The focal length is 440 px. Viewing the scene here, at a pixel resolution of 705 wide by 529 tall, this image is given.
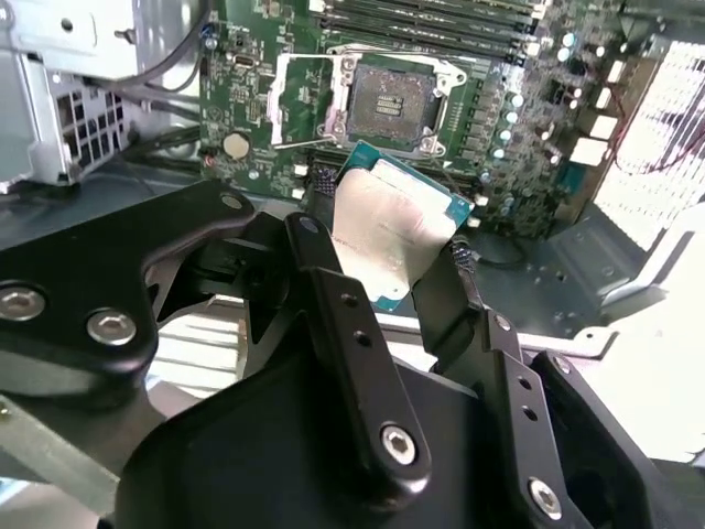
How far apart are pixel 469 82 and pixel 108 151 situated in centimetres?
27.7

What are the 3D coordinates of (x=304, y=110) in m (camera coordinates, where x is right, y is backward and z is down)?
(-0.035, -0.334, -0.116)

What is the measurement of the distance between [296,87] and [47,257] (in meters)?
0.290

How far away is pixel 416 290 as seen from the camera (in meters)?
0.158

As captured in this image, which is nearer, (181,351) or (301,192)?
(301,192)

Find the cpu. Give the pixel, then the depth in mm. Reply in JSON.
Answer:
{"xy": [390, 226], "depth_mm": 147}

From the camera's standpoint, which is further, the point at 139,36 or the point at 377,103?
the point at 377,103

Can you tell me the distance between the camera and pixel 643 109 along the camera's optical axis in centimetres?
28.5

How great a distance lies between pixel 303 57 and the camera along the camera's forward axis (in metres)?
0.314

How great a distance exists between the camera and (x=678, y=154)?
9.86 inches

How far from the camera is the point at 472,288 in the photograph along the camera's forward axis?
0.135 metres

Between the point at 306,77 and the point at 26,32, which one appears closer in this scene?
the point at 26,32

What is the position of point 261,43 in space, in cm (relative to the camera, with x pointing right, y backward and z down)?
(-6.3, -31.0, -15.6)

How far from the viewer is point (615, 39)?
300 millimetres

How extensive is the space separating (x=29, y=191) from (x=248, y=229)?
0.261m

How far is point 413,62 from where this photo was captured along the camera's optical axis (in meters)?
0.312

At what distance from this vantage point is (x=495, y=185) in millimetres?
362

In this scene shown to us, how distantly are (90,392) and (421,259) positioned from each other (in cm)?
11.4
